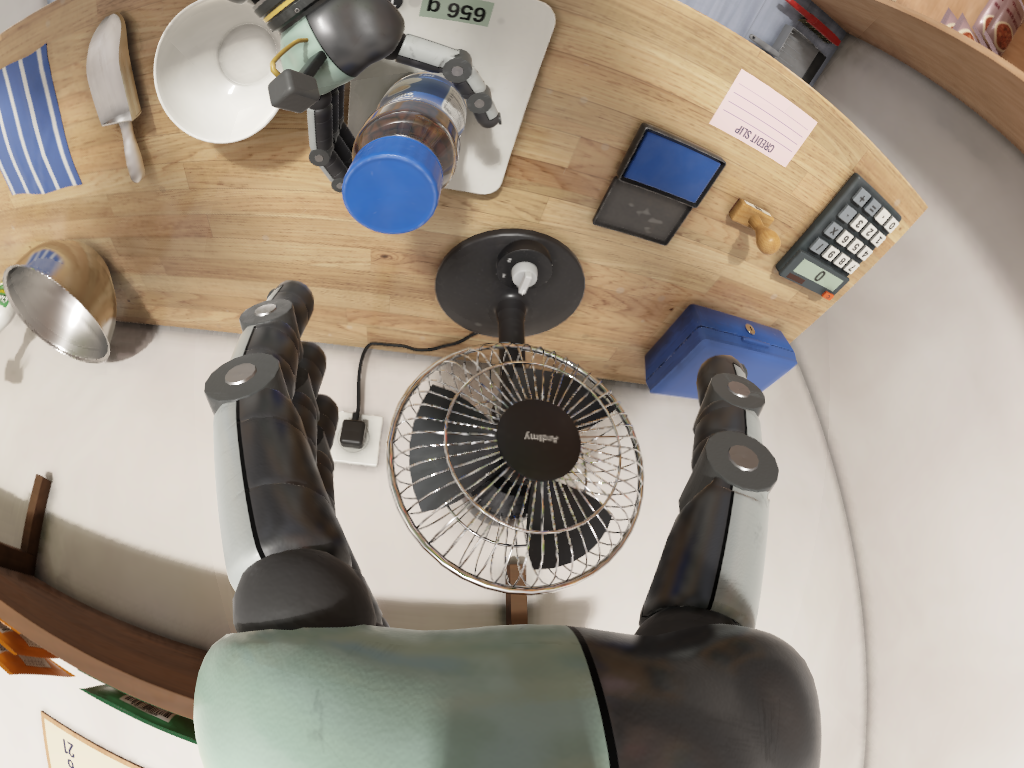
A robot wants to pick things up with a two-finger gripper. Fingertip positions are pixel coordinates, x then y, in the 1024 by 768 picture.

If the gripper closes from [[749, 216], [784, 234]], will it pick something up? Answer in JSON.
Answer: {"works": true}

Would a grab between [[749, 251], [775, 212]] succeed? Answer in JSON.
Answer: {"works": true}

